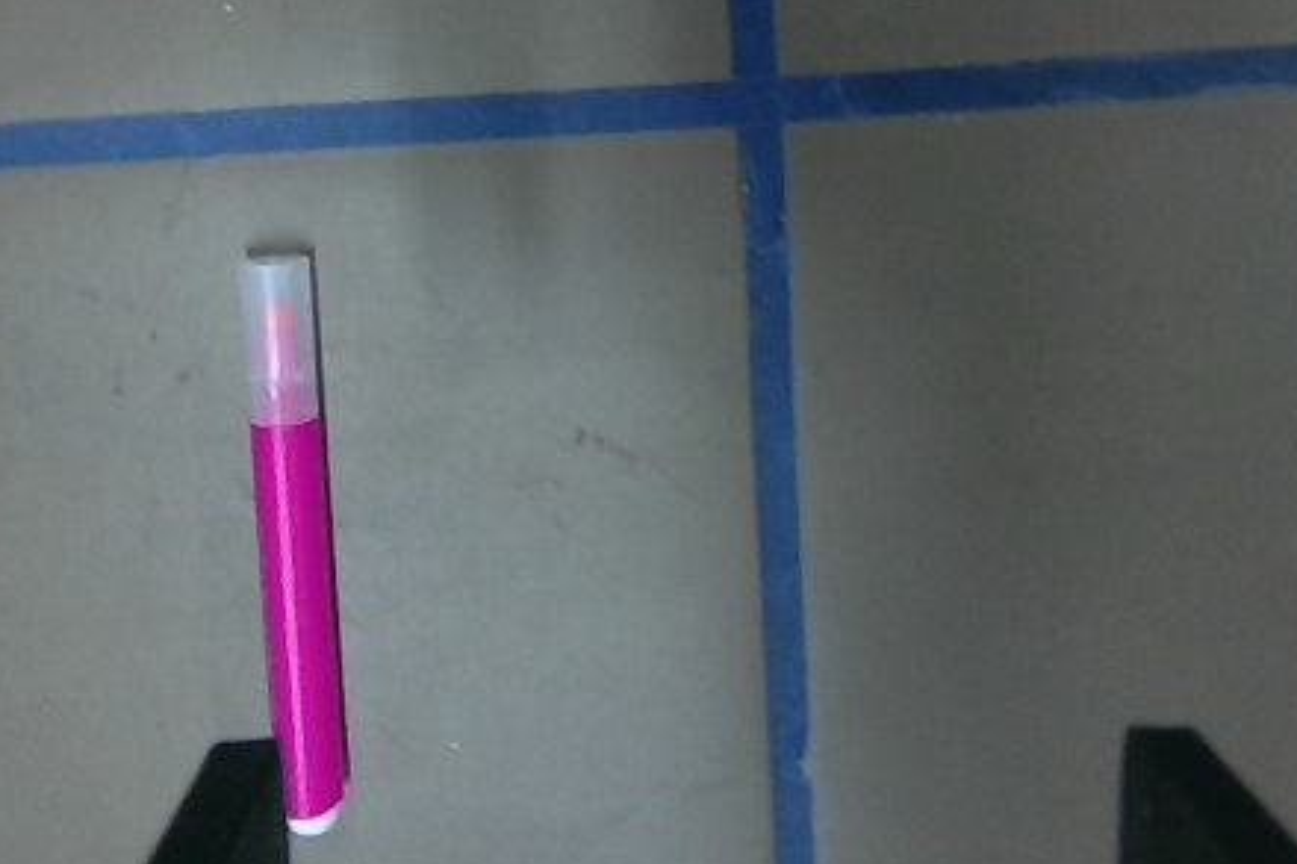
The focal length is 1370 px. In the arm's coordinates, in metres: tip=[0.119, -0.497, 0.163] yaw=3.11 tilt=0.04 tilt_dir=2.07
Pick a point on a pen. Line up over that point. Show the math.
Pen: at (275, 281)
Spot straight below the gripper: (635, 430)
Offset right in the picture ≈ -0.079 m
Offset up in the picture ≈ 0.037 m
Picture right, in the arm's axes = (cos(yaw), sin(yaw)) = (cos(3.11), sin(3.11)) = (-1.000, 0.032)
Picture up, in the arm's axes = (-sin(yaw), cos(yaw)) = (-0.032, -1.000)
Move = offset right × picture right + offset up × picture up = -0.079 × (-1.000, 0.032) + 0.037 × (-0.032, -1.000) = (0.078, -0.040) m
New position = tip + move = (0.119, -0.497) + (0.078, -0.040) = (0.197, -0.537) m
Length of the move = √(0.078² + (-0.040)²) = 0.088 m
Lined up before moving (within 0.02 m)? 0.088 ≥ 0.02, so no
